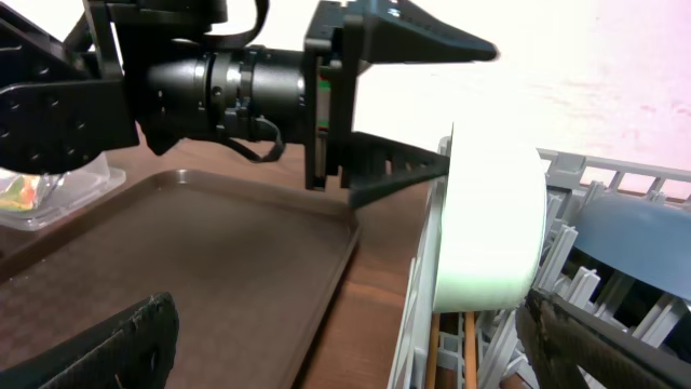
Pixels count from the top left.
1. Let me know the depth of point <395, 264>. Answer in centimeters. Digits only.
37.0
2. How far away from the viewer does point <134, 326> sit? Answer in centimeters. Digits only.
7.7
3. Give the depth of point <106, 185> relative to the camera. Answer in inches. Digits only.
18.1
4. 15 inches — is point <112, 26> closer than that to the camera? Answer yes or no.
yes
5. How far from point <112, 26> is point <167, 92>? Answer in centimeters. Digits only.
4.0
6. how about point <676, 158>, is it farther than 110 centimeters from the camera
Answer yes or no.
no
